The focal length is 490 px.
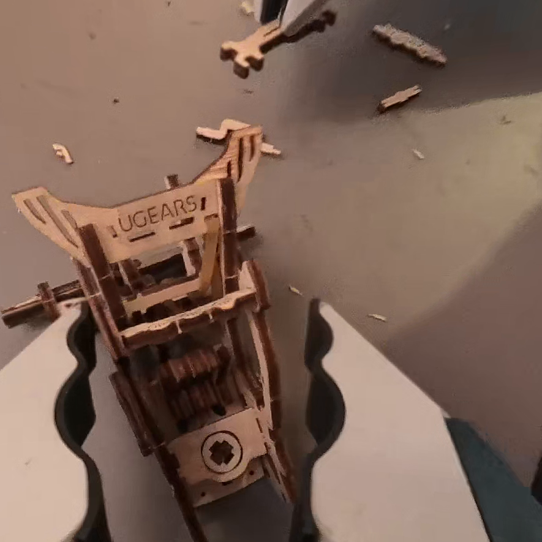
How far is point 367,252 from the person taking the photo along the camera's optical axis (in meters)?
0.201

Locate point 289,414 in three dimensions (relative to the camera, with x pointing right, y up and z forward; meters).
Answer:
(0.006, -0.053, 0.171)

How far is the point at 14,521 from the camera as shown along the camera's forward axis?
61 millimetres

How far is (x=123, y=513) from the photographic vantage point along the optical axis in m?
0.145

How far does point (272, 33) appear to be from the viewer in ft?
0.549

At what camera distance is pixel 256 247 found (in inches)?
7.52

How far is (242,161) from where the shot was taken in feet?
0.393

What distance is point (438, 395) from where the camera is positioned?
0.187 meters

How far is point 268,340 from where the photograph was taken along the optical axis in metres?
0.132

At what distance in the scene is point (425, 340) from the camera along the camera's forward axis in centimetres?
19.4
